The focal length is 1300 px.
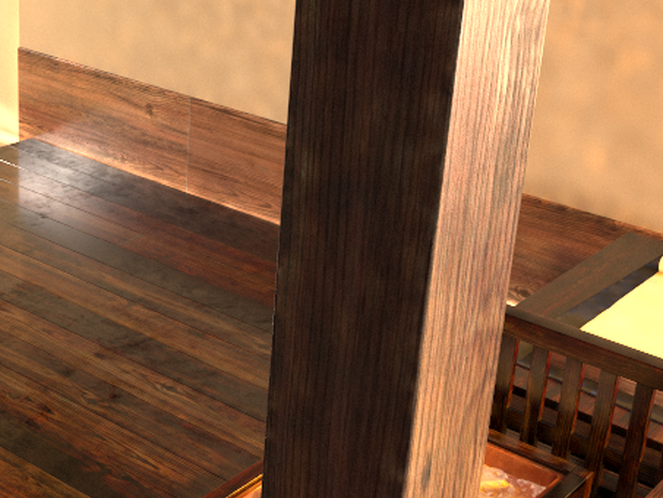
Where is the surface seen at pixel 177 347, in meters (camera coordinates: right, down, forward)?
(-0.38, 0.24, 3.17)

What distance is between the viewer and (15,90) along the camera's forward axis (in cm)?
460

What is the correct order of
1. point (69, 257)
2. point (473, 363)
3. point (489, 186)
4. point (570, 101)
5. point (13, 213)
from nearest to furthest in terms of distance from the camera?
point (489, 186) → point (473, 363) → point (570, 101) → point (69, 257) → point (13, 213)

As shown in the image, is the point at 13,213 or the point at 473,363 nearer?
the point at 473,363

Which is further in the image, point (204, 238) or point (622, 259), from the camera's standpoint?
point (204, 238)

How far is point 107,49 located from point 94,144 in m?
0.34

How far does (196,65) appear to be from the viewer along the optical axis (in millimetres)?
3977

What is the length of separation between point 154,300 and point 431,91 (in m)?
2.73

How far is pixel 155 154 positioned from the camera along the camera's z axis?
4173mm

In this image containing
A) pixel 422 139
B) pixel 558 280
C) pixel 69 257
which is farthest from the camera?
pixel 69 257

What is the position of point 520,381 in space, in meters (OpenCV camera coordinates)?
(0.34, 0.24, 2.46)

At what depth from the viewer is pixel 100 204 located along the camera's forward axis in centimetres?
398

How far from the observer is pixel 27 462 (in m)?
2.65

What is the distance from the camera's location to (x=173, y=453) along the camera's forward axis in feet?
8.98

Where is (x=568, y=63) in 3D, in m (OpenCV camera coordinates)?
(0.58, -0.46, 3.27)

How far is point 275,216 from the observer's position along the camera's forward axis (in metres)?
3.95

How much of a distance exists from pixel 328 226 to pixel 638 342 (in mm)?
1959

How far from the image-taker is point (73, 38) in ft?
14.0

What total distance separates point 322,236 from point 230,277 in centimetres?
279

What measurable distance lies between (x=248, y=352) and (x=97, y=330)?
38 centimetres

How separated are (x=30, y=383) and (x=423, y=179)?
7.71ft

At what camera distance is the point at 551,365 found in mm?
2522

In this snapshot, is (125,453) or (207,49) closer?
(125,453)
